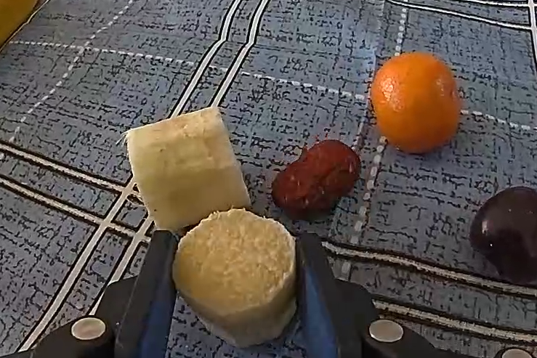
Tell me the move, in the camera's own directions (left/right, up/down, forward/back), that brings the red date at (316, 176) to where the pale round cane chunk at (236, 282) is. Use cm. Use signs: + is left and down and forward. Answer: (+2.6, +2.2, -3.5)
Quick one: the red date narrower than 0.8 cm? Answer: no
